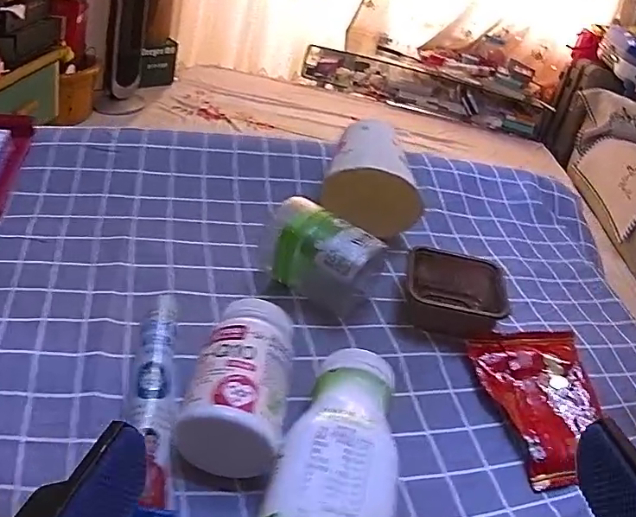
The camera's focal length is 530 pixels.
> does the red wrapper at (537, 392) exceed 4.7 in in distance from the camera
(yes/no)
Yes
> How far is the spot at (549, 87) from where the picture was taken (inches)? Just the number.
103.0
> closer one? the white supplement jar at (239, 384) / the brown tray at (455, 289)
white supplement jar
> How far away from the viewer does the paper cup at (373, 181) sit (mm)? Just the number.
385
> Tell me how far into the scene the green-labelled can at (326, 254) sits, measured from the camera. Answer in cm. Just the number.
31.9
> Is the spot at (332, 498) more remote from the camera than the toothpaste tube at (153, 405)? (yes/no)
No
